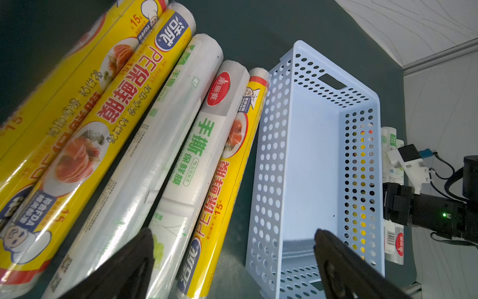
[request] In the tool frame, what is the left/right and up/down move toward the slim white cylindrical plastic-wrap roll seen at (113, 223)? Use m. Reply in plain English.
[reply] The alignment correction needed for the slim white cylindrical plastic-wrap roll seen at (113, 223) in the gripper's frame is 0.113 m left and 0.042 m down.
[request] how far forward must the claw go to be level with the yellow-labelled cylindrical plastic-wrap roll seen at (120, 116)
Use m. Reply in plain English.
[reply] The gripper's remaining advance to be level with the yellow-labelled cylindrical plastic-wrap roll seen at (120, 116) is 0.101 m.
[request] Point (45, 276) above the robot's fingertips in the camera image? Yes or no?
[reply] No.
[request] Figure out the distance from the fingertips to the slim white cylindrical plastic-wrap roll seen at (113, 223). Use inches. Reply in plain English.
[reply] The slim white cylindrical plastic-wrap roll seen at (113, 223) sits 5.1 in from the gripper's fingertips.
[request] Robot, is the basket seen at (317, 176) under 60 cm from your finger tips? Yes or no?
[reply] Yes.
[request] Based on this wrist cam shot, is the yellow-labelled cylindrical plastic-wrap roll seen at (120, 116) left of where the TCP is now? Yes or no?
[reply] Yes.
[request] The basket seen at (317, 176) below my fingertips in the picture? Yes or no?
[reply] No.
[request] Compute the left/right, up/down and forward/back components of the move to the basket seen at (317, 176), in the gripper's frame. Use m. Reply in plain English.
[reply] Using the gripper's own axes, the move from the fingertips to the basket seen at (317, 176) is 0.175 m right, 0.131 m down and 0.230 m forward.
